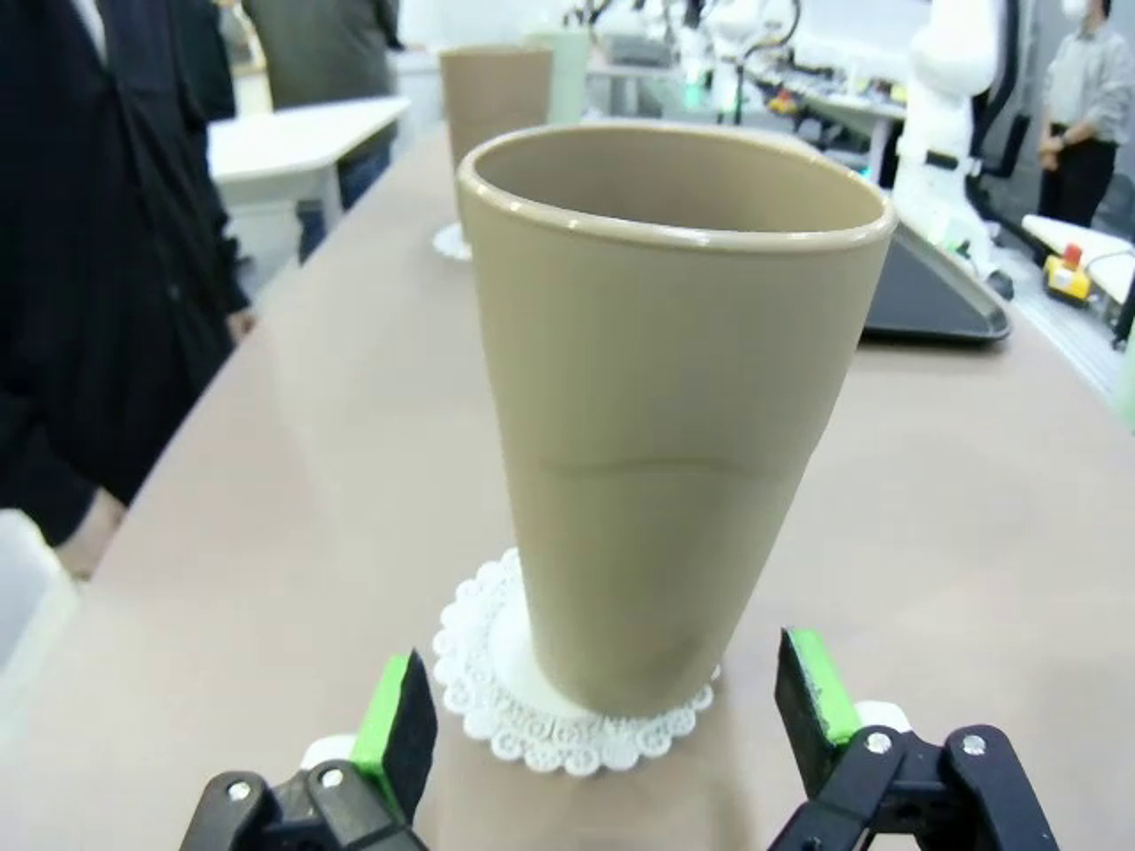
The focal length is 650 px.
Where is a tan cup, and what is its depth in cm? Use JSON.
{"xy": [680, 275], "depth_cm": 8.5}
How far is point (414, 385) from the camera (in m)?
0.336
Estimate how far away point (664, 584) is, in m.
0.136
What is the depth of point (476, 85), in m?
0.395
